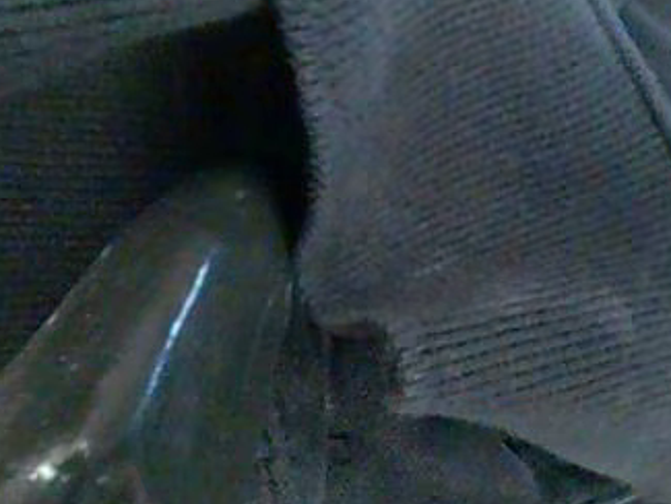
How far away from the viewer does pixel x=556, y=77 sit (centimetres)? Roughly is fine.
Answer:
The camera is 9 cm from pixel x=556, y=77.
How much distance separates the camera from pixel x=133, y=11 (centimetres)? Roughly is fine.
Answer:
7 cm from the camera.
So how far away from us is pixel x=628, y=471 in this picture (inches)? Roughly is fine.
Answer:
I'd estimate 4 in.
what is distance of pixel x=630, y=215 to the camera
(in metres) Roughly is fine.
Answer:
Depth: 0.10 m.
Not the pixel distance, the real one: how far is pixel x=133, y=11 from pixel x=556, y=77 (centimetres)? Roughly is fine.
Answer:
~5 cm
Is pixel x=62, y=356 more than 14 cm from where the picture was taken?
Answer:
No.
